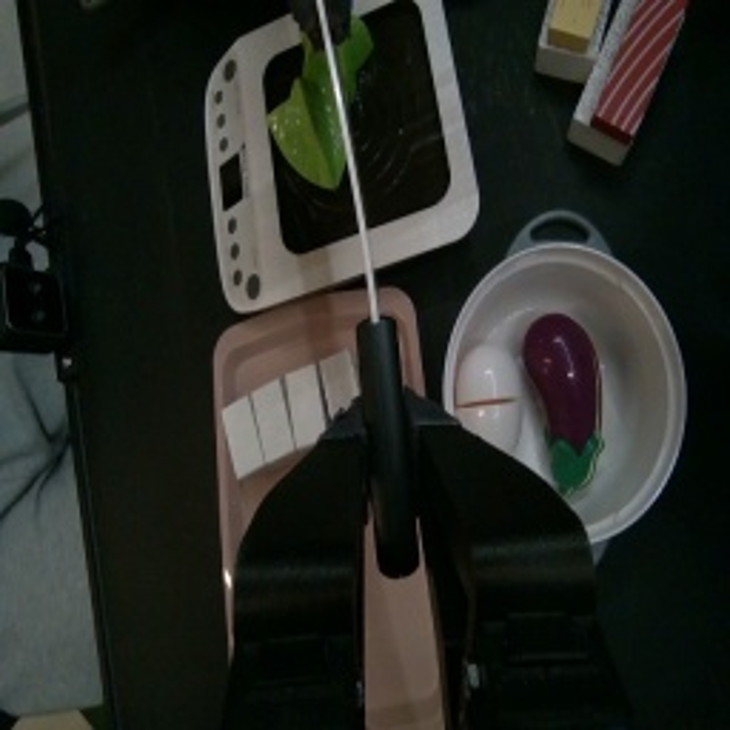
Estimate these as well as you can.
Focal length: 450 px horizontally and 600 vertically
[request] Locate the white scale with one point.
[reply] 243,172
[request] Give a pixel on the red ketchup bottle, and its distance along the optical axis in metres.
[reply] There isn't a red ketchup bottle in this view.
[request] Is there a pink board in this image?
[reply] yes
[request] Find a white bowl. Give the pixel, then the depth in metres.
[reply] 643,315, 0.25 meters
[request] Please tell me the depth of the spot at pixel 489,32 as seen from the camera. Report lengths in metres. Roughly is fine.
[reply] Close to 0.33 meters.
